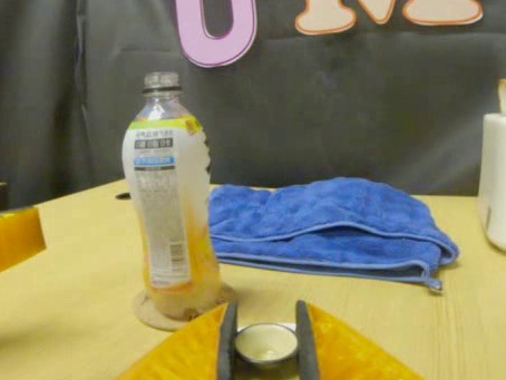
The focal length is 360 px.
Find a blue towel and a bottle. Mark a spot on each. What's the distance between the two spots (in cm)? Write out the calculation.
Blue towel: pixel (340, 226), depth ≈ 37.4 cm
Bottle: pixel (166, 146), depth ≈ 22.5 cm
Offset across the image ≈ 16.8 cm
Depth offset = 37.4 - 22.5 = 14.9 cm
Distance = √(offset across the image² + depth offset²) = √(16.8² + 14.9²) = 22.5 cm
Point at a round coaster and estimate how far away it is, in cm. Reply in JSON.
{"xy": [147, 313], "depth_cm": 26.2}
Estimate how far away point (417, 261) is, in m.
0.301
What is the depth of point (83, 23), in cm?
97.3
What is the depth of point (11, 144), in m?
0.844
